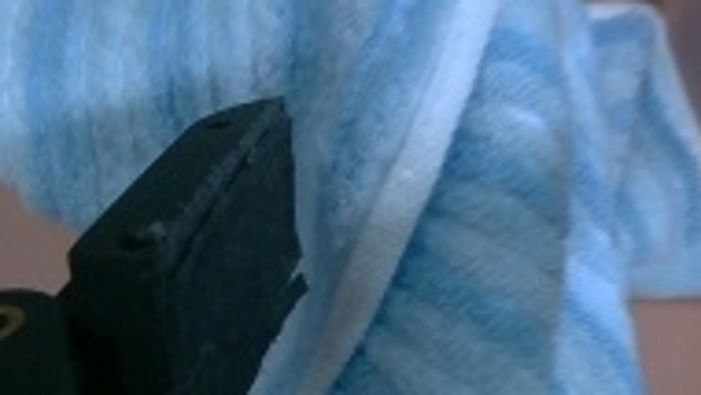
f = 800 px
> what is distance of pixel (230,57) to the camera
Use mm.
approximately 143mm
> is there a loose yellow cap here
no
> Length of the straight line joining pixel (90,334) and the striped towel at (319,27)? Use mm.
approximately 72mm
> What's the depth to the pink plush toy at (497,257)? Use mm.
no pink plush toy in view
